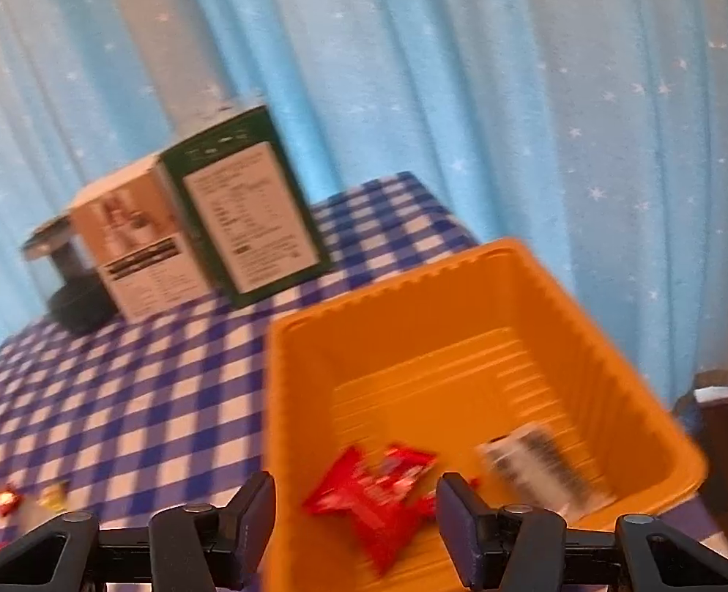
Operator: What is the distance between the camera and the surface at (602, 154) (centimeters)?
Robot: 80.9 centimeters
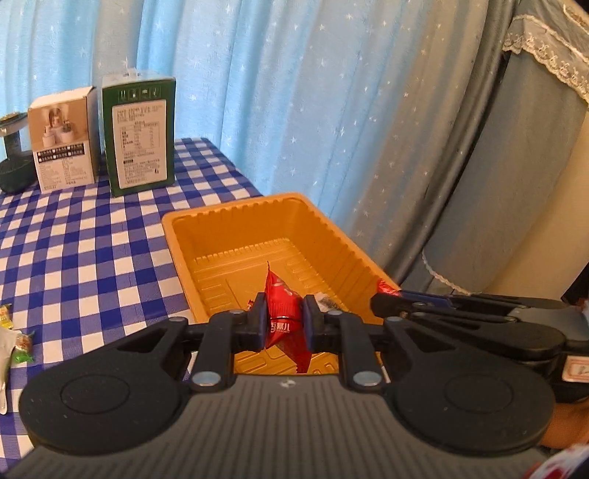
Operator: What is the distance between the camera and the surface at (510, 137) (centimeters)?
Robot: 66.8 centimeters
